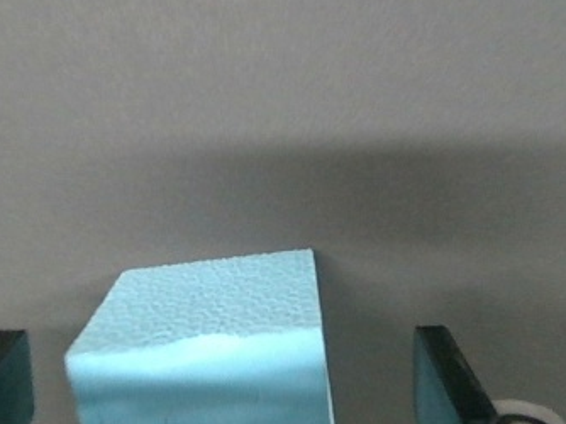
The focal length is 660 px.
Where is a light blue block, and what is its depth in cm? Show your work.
Pixel: (199, 377)
Opposite edges: (79, 415), (328, 384)
Size in the image = sqrt((328 - 79)^2 + (415 - 384)^2) = 251 px
Real size ≈ 5.4 cm
Distance from the camera = focal length * real size / size in the image = 660 * 5.4 / 251 = 14.2 cm
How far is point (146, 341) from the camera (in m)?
0.143
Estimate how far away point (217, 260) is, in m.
0.196
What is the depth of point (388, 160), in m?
0.192
